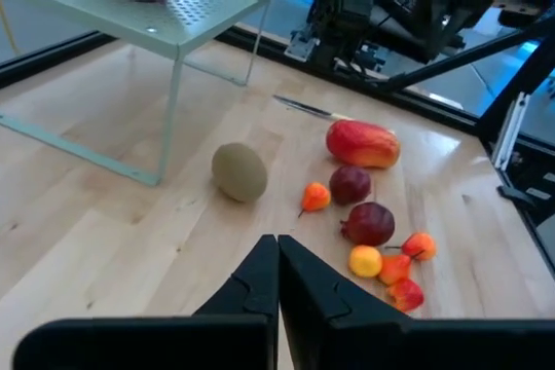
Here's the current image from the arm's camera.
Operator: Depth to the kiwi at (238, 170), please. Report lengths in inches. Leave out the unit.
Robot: 13.6
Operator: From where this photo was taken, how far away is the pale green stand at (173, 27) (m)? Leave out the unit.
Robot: 0.283
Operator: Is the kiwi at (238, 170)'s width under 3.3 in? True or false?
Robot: True.
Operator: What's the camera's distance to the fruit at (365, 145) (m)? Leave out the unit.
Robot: 0.444
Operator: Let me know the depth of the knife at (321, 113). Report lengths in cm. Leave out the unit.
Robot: 57.2
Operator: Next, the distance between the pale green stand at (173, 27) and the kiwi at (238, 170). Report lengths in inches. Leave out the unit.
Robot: 5.7
